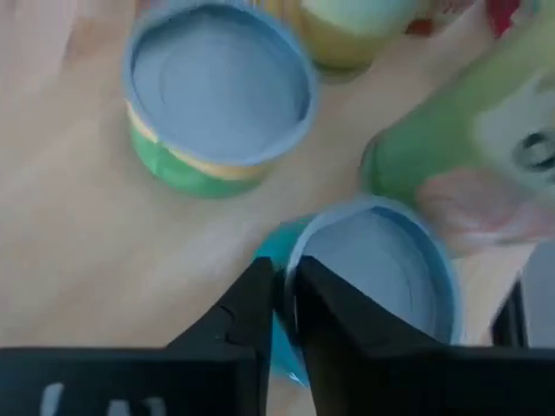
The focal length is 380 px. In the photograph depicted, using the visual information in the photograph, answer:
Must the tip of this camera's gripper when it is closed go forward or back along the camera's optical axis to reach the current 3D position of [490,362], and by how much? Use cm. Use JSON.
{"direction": "back", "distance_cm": 7.4}

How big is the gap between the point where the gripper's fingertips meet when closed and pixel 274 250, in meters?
0.009

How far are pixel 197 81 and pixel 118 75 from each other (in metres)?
0.043

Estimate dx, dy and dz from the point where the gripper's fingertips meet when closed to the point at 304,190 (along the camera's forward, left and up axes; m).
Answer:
(0.041, -0.009, 0.027)

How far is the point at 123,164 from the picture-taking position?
12.7 cm

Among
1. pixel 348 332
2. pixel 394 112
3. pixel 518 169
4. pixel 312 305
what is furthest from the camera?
pixel 394 112

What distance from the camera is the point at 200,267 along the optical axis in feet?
0.420

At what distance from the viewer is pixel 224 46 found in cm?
11.7

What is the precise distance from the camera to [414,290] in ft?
0.396

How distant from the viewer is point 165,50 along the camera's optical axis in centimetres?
11.2

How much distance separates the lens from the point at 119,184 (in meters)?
0.125

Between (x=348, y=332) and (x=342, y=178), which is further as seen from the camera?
(x=342, y=178)

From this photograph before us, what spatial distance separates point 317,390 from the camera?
8.6 centimetres

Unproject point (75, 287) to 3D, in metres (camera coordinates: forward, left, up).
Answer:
(0.113, 0.064, -0.025)

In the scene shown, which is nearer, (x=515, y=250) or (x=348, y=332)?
(x=348, y=332)

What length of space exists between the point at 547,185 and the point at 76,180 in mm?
140

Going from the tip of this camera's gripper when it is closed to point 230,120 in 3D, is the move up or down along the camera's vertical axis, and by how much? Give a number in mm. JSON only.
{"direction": "up", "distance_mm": 45}

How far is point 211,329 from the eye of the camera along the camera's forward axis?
0.203 feet

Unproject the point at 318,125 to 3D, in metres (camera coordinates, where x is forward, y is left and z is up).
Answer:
(0.161, -0.017, 0.035)

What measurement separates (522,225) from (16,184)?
0.522 feet

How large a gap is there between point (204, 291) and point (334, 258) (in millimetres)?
46

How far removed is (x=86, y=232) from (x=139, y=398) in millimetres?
97

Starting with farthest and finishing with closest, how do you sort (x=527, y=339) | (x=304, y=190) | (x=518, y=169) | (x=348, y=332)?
(x=527, y=339) → (x=304, y=190) → (x=518, y=169) → (x=348, y=332)

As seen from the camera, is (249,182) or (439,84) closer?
(249,182)

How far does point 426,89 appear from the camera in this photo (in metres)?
0.189

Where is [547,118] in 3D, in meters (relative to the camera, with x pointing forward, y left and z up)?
(0.098, -0.066, 0.022)
